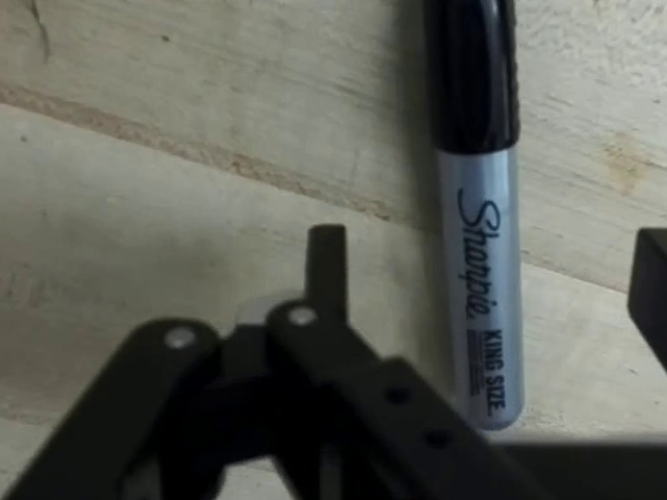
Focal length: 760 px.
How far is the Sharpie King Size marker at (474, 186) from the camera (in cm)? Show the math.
Real size ≈ 2.1 cm
Edge pixels: (438, 188), (517, 184)
Size in the image = √((517 - 438)² + (188 - 184)²) = 79 px
Depth = focal length · real size / size in the image = 760 · 2.1 / 79 = 20.2 cm
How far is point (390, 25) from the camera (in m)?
0.199
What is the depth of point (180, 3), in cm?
18.9
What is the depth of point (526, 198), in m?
0.224
